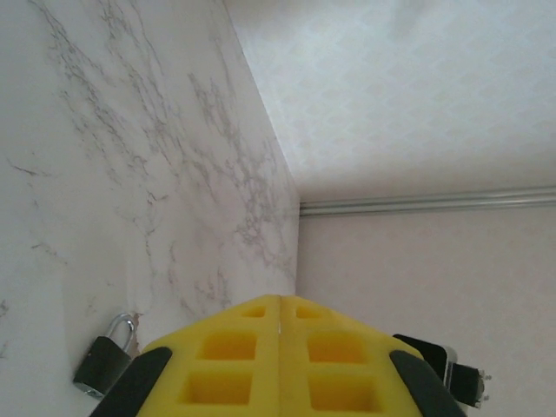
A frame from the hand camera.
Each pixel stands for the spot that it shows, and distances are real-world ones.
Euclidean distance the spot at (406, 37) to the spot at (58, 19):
432 mm
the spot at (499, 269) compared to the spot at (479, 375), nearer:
the spot at (479, 375)
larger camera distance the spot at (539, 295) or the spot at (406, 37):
the spot at (539, 295)
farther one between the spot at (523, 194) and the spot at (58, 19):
the spot at (523, 194)
